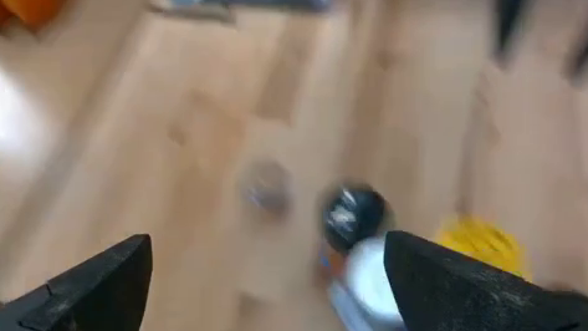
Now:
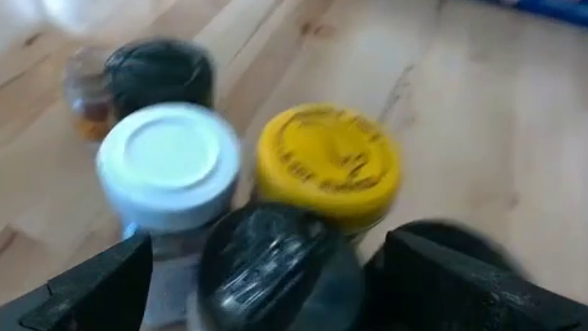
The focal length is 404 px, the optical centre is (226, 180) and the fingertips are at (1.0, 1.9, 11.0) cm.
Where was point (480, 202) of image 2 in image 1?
[563, 200]
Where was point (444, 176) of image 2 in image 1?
[530, 185]
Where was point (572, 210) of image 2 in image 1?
out of view
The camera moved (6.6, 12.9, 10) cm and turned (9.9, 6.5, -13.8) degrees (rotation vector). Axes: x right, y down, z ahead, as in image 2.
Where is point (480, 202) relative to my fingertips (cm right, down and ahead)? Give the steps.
In image 1: (563, 200)
Lens distortion: small
With the camera's turn undone = (563, 200) rotated by (-9.9, -6.5, 13.8) degrees = (482, 338)
Disparity in y = 338 - 202 = 136 px
Pixels from centre = 338 - 180 = 158 px
Depth = (focal length * move down - pixels from centre * move ahead) / disparity = (404 * 12.9 - 158 * 10) / 136 = (5211.6 - 1580) / 136 = 3631.6 / 136 = 26.7 cm
Right of the camera ~ 17.0 cm
Down from the camera ~ 1.5 cm
Offset = (right, down, depth) - fingertips = (17.0, 1.5, 26.7) - (1.0, 1.9, 11.0) = (16.0, -0.4, 15.7) cm
Between the fingers? no
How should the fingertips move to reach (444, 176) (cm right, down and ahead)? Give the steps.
In image 1: (530, 185)
Lens distortion: small
With the camera's turn undone = (530, 185) rotated by (-9.9, -6.5, 13.8) degrees = (455, 317)
Disparity in y = 317 - 176 = 141 px
Pixels from centre = 317 - 180 = 137 px
Depth = (focal length * move down - pixels from centre * move ahead) / disparity = (404 * 12.9 - 137 * 10) / 141 = (5211.6 - 1370) / 141 = 3841.6 / 141 = 27.2 cm
Right of the camera = (x - centre x) * depth / focal length = (444 - 226) * 27.2 / 404 = 14.7 cm
Down from the camera = (y - centre y) * depth / focal length = (176 - 180) * 27.2 / 404 = -0.3 cm
Offset = (right, down, depth) - fingertips = (14.7, -0.3, 27.2) - (1.0, 1.9, 11.0) = (13.7, -2.2, 16.2) cm
Between the fingers? no
